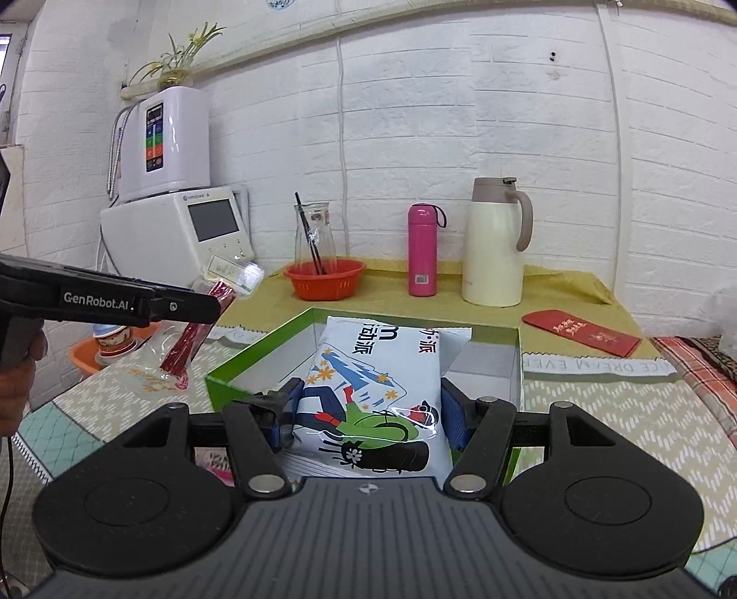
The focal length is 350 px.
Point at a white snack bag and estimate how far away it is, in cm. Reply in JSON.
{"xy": [367, 414], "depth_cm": 11.8}
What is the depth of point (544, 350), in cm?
46.7
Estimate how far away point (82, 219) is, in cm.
78.6
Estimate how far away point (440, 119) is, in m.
0.699
